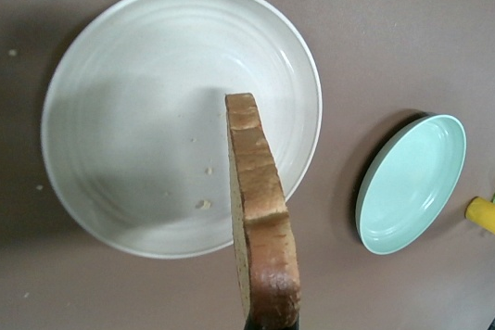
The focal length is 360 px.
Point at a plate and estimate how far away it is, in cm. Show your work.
Pixel: (135, 125)
Edge pixels: (65, 207), (294, 28)
Span in pixels = sqrt((294 - 65)^2 + (207 - 28)^2) = 291 px
Actual span: about 19.7 cm
Distance from the camera = focal length * actual span / span in pixels = 360 * 19.7 / 291 = 24.4 cm
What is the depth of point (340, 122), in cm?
36.4
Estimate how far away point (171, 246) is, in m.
0.29
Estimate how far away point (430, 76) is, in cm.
41.7
